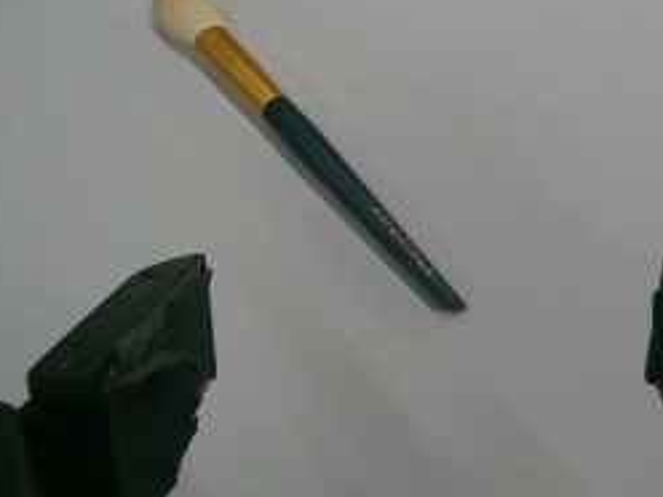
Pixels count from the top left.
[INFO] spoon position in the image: Not visible.
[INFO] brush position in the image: x=306, y=140
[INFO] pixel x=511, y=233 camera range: 205 mm.
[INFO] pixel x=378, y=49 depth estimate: 248 mm.
